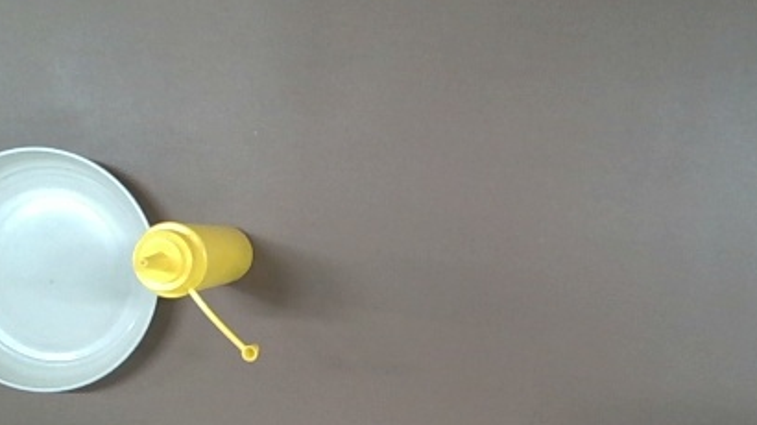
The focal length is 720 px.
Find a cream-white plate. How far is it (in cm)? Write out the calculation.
Pixel: (36, 296)
Endpoints: (22, 148), (51, 390)
Size in the image = sqrt((51 - 22)^2 + (390 - 148)^2) = 244 px
Actual size ≈ 19.7 cm
Distance = focal length * actual size / size in the image = 720 * 19.7 / 244 = 58.1 cm
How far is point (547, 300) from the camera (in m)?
0.576
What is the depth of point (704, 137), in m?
0.559
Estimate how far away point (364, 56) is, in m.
0.568
